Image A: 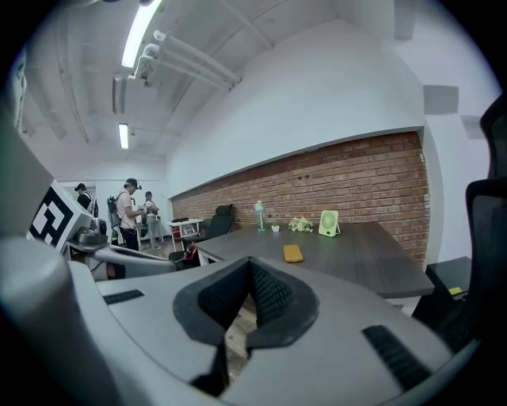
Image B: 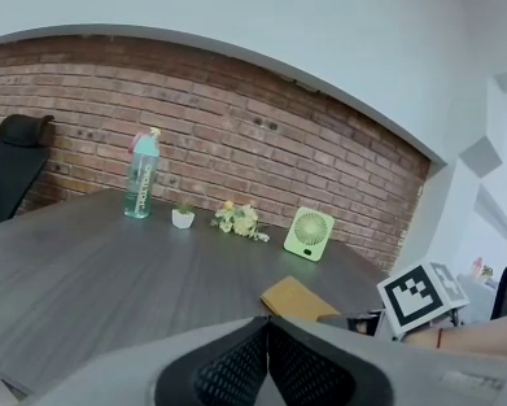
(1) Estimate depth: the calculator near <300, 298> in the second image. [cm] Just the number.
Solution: 34
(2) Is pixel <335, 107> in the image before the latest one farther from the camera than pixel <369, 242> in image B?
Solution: Nope.
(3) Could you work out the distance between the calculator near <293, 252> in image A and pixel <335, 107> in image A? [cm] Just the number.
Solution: 114
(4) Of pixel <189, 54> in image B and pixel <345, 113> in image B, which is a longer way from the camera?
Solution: pixel <345, 113> in image B
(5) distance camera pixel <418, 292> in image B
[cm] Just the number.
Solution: 15
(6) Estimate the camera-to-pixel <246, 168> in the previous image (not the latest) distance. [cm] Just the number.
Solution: 143
